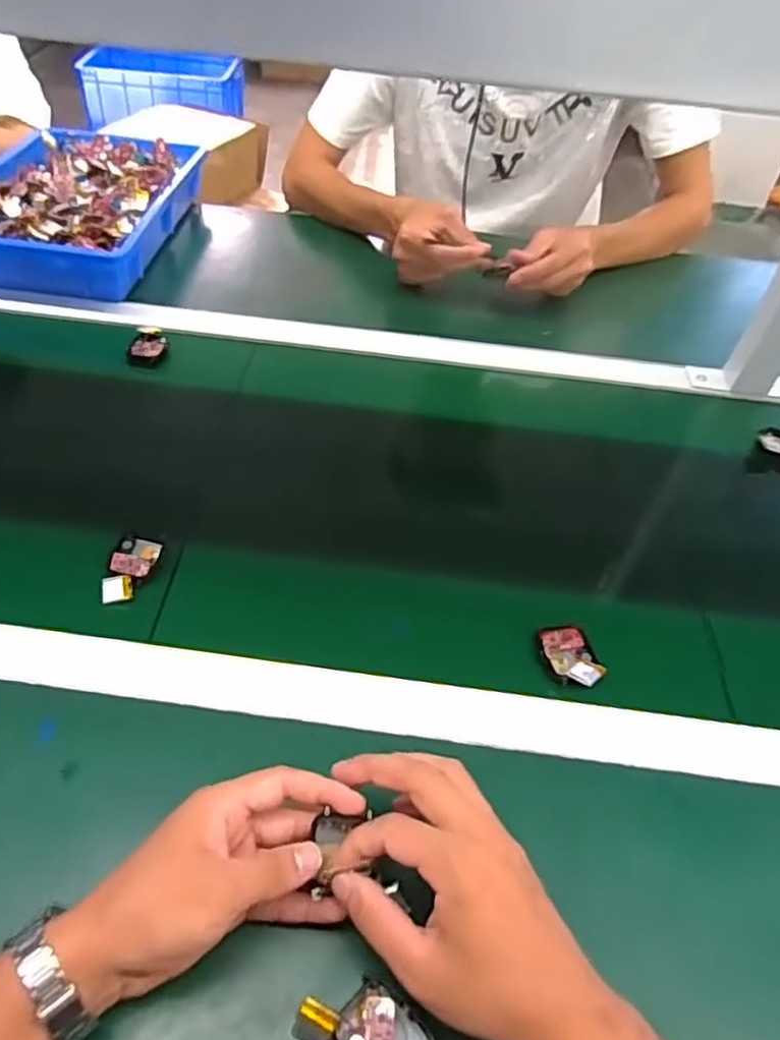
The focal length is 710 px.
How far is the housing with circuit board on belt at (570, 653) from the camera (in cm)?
51.2
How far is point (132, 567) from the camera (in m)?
0.541
